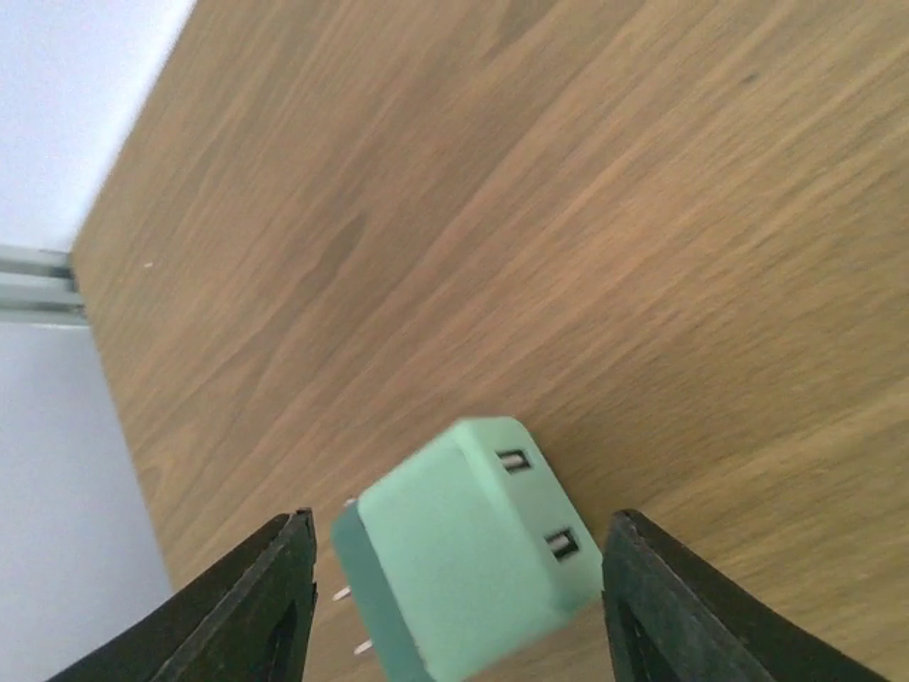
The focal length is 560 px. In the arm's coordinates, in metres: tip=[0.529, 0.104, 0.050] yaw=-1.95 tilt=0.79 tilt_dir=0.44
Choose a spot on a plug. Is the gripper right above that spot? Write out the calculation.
Plug: pixel (462, 547)
Where the gripper would land: (477, 538)
Error right in the picture: about -0.004 m
Error up in the picture: about -0.001 m
Picture right, in the arm's axes = (cos(yaw), sin(yaw)) = (cos(-1.95), sin(-1.95)) = (-0.370, -0.929)
Picture up, in the arm's axes = (-sin(yaw), cos(yaw)) = (0.929, -0.370)
Move = error right * picture right + error up * picture up = -0.004 * (-0.370, -0.929) + (-0.001) * (0.929, -0.370) = (0.001, 0.004) m
New position = tip + move = (0.529, 0.104) + (0.001, 0.004) = (0.530, 0.108) m
Length of the move = sqrt(0.001^2 + 0.004^2) = 0.004 m
Lined up (within 0.02 m)? 0.004 < 0.02, so yes
